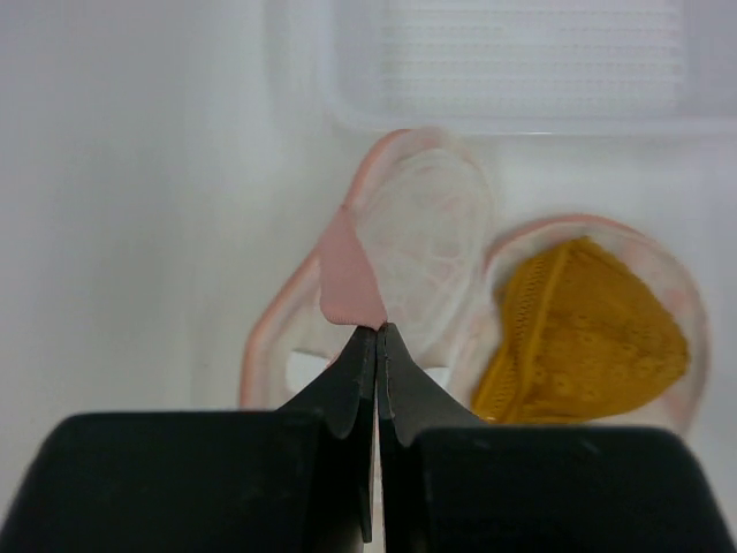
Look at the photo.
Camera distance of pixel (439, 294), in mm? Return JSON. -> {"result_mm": 345}
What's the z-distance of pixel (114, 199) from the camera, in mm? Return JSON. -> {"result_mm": 359}
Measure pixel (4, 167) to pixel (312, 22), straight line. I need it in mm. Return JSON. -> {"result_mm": 279}
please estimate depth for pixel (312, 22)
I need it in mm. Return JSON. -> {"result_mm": 379}
